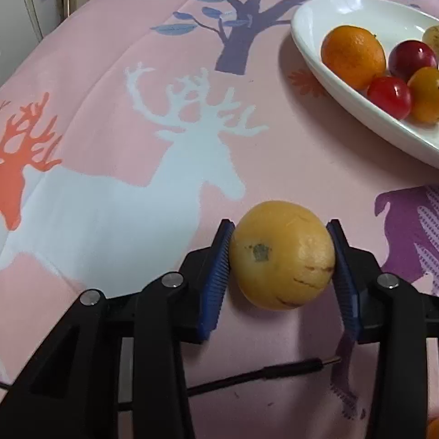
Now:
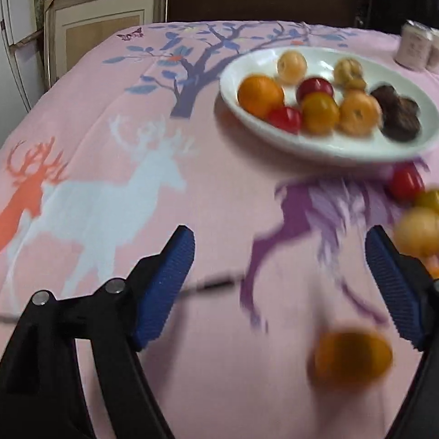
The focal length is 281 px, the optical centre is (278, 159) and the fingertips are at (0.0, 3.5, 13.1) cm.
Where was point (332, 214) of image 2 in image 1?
out of view
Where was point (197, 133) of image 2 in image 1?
[257, 100]
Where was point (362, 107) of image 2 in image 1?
out of view
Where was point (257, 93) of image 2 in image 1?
[356, 52]
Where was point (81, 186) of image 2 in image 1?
[78, 178]
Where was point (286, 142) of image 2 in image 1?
[393, 130]
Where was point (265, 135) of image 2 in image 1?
[364, 115]
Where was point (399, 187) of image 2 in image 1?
out of view
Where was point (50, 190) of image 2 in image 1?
[34, 182]
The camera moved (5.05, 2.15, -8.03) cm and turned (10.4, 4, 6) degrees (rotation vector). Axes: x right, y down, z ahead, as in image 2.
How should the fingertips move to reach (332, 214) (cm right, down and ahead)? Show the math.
Match in image 1: out of view, so can't triangulate
Depth by eye: about 21.4 cm
Right of the camera = (x - centre x) * depth / focal length = (332 - 278) * 21.4 / 281 = 4.1 cm
Down from the camera = (y - centre y) * depth / focal length = (214 - 159) * 21.4 / 281 = 4.2 cm
From the fingertips = (right, down, depth) - fingertips = (4.1, 4.2, 21.4) - (0.0, 3.5, 13.1) = (4.1, 0.7, 8.3) cm
Between the fingers? no
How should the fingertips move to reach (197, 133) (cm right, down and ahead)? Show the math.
Match in image 1: (257, 100)
Lens distortion: too large to triangulate
Depth by eye: about 27.2 cm
Right of the camera: about -8.2 cm
Down from the camera: about -2.6 cm
From the fingertips = (right, down, depth) - fingertips = (-8.2, -2.6, 27.2) - (0.0, 3.5, 13.1) = (-8.2, -6.1, 14.1) cm
Between the fingers? no
